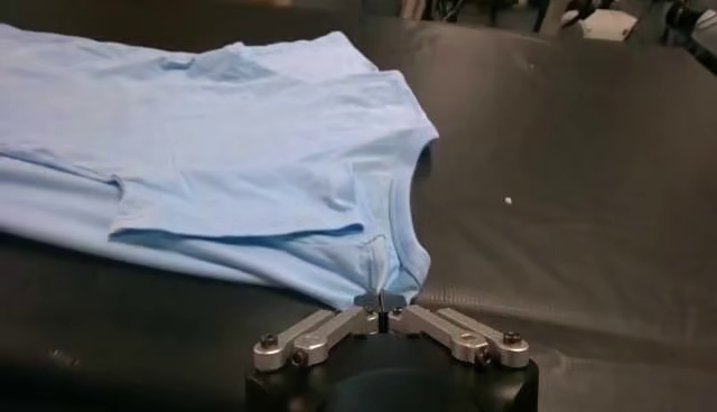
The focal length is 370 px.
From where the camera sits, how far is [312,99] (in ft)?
1.275

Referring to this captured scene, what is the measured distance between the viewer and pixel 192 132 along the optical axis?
344 mm

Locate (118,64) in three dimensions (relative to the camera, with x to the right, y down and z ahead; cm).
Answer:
(-27.2, -16.5, 40.9)

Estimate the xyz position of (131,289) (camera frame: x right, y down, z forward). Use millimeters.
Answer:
(-163, 55, 260)

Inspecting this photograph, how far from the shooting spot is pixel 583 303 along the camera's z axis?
0.264 metres

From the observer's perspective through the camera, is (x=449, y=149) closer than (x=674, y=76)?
Yes

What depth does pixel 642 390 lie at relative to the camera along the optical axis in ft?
0.735

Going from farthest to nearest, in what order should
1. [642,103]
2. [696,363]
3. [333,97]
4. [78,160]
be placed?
[642,103], [333,97], [78,160], [696,363]

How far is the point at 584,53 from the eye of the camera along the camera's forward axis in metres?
0.563

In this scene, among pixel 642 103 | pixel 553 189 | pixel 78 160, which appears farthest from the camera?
pixel 642 103

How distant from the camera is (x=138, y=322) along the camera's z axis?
0.233 m

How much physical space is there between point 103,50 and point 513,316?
51.9 centimetres

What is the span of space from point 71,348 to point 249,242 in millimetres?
122

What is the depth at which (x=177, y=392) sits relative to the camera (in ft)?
0.681

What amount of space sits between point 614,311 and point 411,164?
19.1 centimetres

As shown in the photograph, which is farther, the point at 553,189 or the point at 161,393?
the point at 553,189

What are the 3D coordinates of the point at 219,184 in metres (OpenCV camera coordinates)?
(-0.114, -0.022, 0.296)

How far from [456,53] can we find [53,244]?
51.8 centimetres

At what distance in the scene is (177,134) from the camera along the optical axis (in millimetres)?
340

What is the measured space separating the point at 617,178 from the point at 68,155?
0.503m

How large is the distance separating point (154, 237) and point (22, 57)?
0.334 meters

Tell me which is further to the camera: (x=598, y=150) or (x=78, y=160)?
(x=598, y=150)

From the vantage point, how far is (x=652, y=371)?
0.233m
